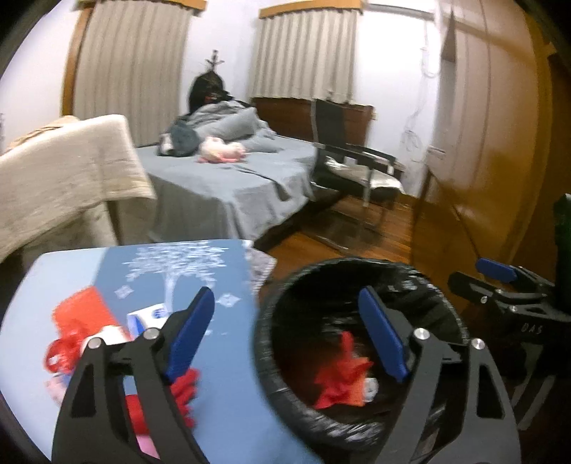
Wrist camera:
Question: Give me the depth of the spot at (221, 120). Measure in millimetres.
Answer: 1496 millimetres

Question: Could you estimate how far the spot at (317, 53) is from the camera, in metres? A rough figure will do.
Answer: 2.03 metres

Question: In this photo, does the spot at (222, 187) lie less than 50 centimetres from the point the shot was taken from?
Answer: no

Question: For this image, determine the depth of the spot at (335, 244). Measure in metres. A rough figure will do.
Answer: 1.38 metres

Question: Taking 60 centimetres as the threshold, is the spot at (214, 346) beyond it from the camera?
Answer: no

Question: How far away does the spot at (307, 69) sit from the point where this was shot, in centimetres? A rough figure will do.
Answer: 219 centimetres

